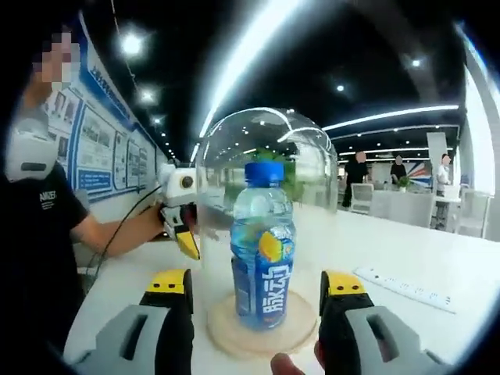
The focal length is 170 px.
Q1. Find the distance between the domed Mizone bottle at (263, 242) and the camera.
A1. 14.4 centimetres

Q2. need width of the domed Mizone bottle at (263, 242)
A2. 6.4 centimetres

